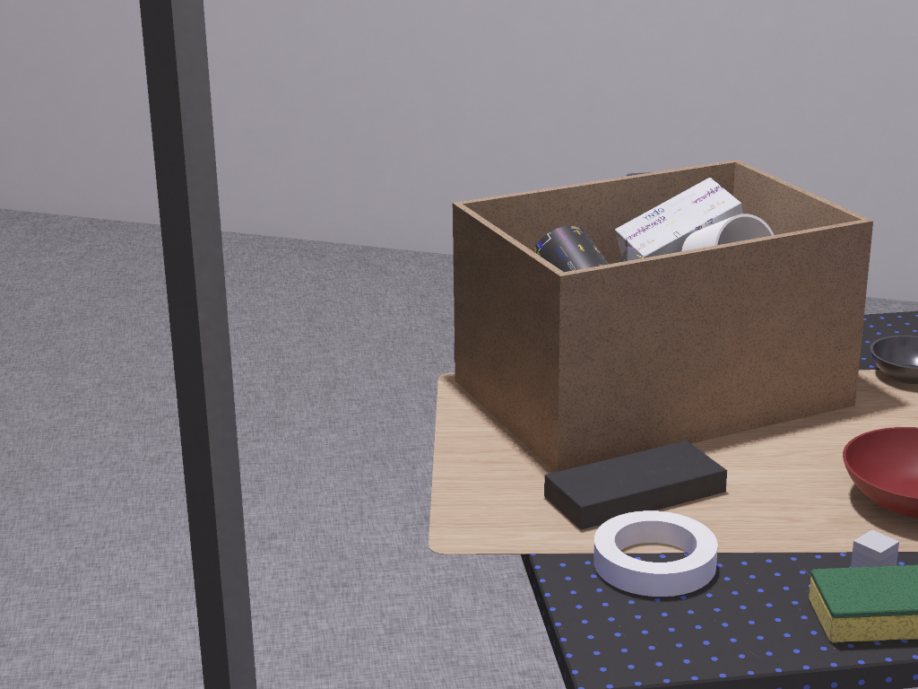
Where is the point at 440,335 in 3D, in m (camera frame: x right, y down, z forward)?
(-0.051, -0.024, 4.264)

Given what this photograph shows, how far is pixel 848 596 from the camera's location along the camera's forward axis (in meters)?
1.32

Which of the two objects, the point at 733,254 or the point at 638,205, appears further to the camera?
the point at 638,205

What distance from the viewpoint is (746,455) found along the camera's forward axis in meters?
1.63

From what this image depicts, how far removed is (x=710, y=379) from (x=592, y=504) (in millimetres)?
237

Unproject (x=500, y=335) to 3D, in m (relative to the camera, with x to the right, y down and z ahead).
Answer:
(0.045, -0.010, 1.668)

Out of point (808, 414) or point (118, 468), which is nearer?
point (808, 414)

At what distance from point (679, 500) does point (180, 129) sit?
72.1cm

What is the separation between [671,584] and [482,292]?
449 millimetres

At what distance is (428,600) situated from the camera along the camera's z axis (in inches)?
119.36

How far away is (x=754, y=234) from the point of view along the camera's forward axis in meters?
1.69

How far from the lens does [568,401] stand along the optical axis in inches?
61.74

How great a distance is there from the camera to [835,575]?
1.35 metres

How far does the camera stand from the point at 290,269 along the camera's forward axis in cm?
476.6

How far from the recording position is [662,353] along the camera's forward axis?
159.7 centimetres

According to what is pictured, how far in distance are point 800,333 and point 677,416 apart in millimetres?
167

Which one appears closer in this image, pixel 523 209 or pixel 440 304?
pixel 523 209

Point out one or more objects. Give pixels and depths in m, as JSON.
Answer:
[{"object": "box", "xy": [634, 484], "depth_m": 1.520}]
